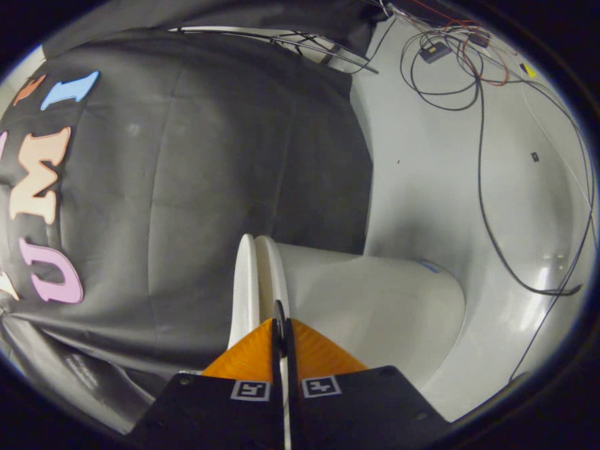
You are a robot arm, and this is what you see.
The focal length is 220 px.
Operator: Is distance camera to the black cloth wall at 196,179 smaller than 0.37 metres? Answer yes or no.
Robot: No.
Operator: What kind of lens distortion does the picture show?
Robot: Wide-angle fisheye distortion
Operator: how far between the black cloth wall at 196,179 and the point at 438,179
Robot: 0.536 metres.
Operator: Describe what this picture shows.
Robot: A gripper with orange fingers is at a smooth white object, with black cloth bearing colourful letters on the left and loose cables on a pale grey surface on the right.
